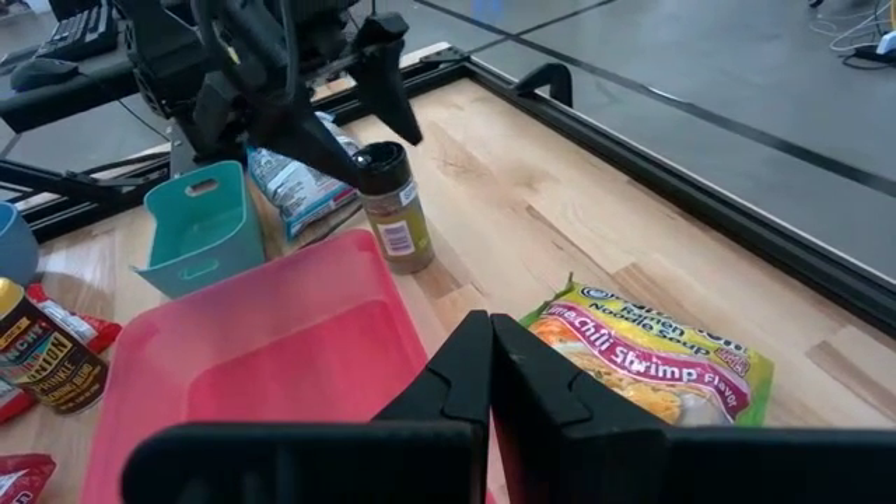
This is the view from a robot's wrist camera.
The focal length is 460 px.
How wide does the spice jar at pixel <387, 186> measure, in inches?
~1.7in.

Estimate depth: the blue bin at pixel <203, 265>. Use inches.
~15.2in.

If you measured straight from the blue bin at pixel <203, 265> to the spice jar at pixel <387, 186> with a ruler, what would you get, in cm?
~18.0cm.

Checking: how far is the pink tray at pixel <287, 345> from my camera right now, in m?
~0.363m.

